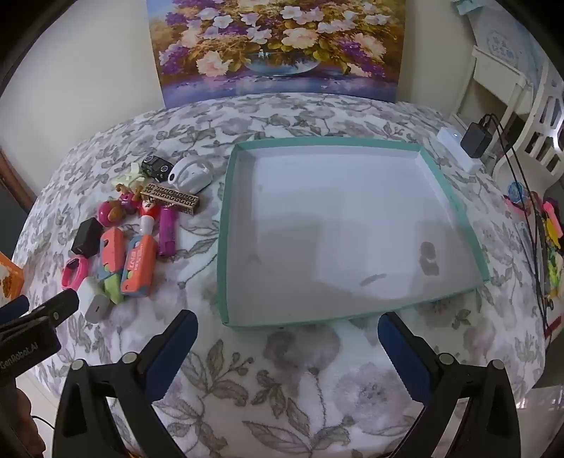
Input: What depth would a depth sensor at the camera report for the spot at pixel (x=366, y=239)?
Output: 22.5 cm
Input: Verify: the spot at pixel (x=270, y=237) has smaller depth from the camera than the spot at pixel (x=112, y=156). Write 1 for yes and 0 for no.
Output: 1
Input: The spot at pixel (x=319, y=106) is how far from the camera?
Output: 37.5 cm
